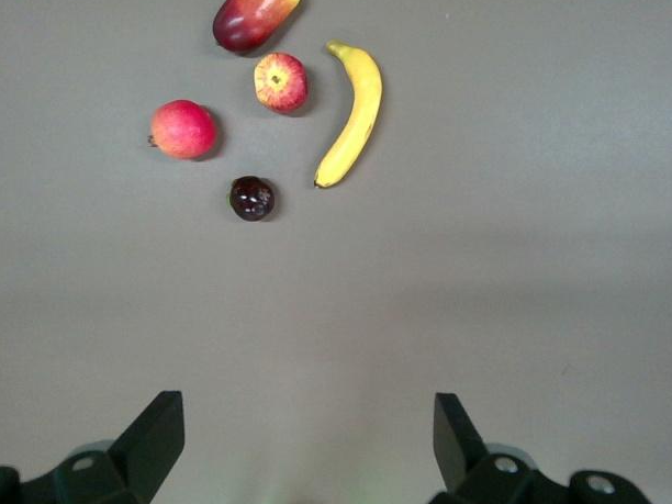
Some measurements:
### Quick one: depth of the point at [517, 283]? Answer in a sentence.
The depth of the point at [517, 283] is 0.612 m.

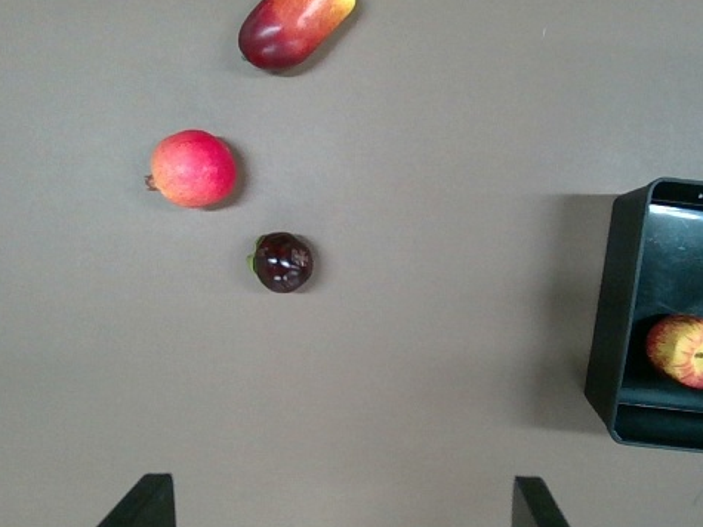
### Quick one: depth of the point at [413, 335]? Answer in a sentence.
The depth of the point at [413, 335] is 0.614 m.

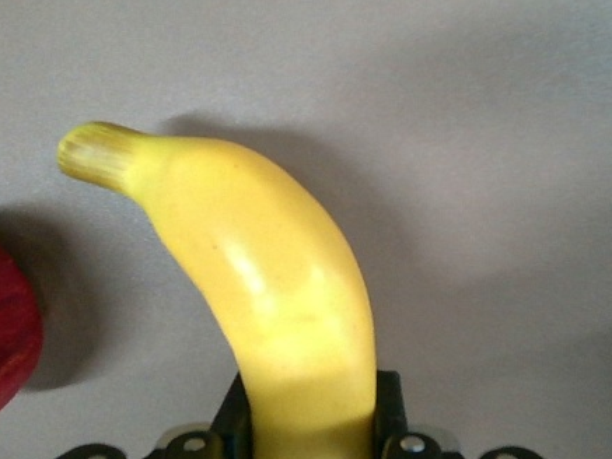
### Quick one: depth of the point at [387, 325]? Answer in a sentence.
The depth of the point at [387, 325] is 0.184 m.

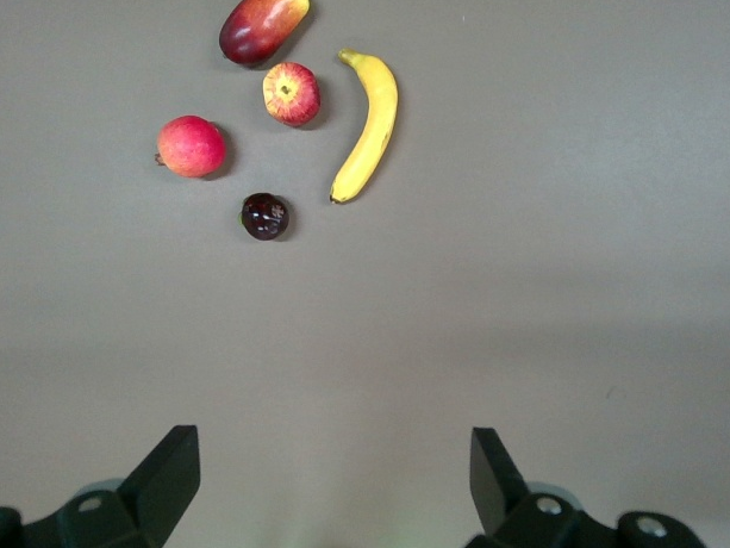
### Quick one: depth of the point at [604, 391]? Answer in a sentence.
The depth of the point at [604, 391] is 0.630 m.

